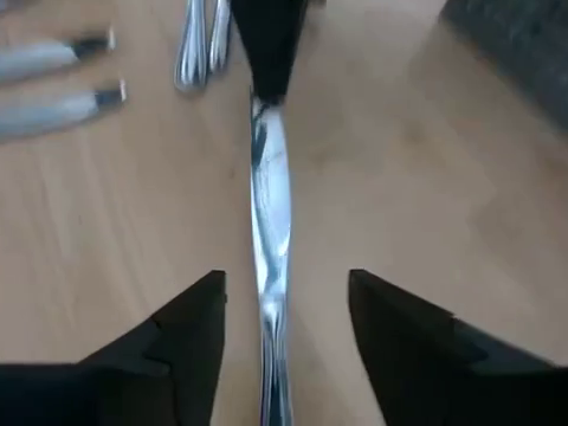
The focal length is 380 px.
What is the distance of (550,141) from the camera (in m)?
0.250

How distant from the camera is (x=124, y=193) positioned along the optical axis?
19.0cm

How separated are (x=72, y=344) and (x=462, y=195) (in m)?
0.210

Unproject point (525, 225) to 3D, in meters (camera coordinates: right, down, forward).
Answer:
(0.131, 0.007, 0.218)

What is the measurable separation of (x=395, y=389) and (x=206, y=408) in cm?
4.0

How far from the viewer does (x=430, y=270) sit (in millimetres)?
196

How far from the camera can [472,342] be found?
67mm

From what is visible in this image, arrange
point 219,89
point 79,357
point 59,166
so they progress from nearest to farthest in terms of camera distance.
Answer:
point 79,357 → point 59,166 → point 219,89

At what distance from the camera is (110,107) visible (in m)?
0.214

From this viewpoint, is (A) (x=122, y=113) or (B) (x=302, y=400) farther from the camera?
(A) (x=122, y=113)

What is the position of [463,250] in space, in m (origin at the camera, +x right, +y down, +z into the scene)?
(0.092, 0.019, 0.205)

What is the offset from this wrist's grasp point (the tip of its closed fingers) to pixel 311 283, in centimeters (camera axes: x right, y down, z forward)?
(1.2, 1.4, 7.4)

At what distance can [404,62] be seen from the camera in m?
0.268

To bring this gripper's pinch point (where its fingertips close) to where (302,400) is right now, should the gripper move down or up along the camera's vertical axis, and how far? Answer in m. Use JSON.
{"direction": "down", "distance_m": 0.059}

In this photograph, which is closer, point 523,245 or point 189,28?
point 523,245

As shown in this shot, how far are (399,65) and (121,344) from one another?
0.260 metres

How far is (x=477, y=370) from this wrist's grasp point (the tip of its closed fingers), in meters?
0.058

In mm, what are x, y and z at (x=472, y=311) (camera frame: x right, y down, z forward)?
(90, 47, 189)

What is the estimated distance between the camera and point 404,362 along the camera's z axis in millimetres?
77

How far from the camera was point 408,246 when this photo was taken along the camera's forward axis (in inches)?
7.91

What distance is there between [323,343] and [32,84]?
220 millimetres

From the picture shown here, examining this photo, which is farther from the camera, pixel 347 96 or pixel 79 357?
pixel 347 96

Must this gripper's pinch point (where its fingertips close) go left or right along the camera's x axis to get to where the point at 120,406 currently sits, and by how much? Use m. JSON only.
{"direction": "left", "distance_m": 0.018}

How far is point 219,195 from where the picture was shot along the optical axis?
198mm

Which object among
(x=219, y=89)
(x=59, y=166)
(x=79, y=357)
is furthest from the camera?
(x=219, y=89)

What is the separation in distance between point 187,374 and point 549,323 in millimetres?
196

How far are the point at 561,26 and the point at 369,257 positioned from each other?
16.7 centimetres
